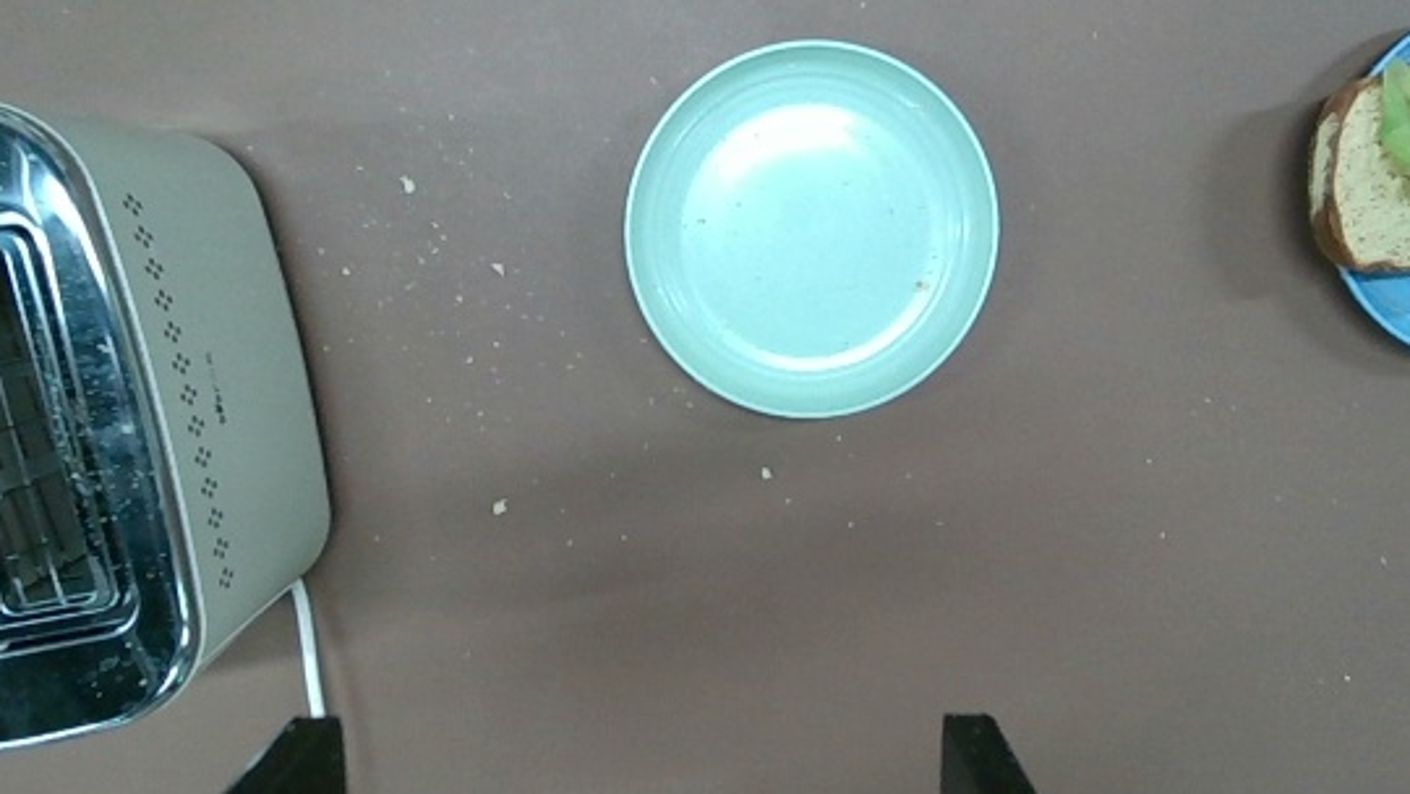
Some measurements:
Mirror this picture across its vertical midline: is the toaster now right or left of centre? right
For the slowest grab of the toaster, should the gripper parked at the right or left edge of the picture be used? right
